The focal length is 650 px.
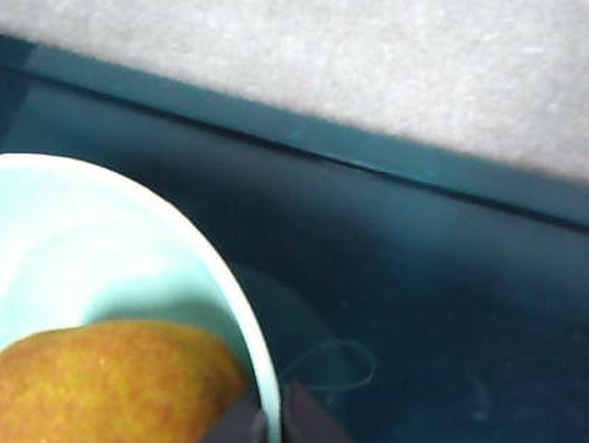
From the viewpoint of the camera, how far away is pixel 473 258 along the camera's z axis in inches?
6.71

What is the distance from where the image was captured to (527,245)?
169 millimetres

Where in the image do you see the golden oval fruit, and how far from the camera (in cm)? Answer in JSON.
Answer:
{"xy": [87, 442], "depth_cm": 11.7}

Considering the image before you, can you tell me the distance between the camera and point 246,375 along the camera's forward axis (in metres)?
0.138

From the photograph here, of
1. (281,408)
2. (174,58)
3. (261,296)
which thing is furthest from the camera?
(174,58)

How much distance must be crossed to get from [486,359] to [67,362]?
101mm

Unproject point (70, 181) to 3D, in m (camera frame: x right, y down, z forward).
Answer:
(-0.043, -0.008, 0.123)

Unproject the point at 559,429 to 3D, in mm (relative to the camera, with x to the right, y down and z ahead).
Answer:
(63, 50, 157)

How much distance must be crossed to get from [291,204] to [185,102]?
0.045 metres

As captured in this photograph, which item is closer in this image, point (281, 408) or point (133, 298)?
point (281, 408)

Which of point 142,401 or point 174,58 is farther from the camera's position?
point 174,58

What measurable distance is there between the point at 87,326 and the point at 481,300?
97 millimetres

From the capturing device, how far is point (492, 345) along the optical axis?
16.4 centimetres

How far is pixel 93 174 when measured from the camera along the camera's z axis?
116 millimetres

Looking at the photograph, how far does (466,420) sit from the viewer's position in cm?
16.1

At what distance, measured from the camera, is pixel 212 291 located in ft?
0.453

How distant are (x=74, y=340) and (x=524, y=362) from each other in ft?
0.351

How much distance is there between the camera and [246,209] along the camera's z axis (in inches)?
7.25
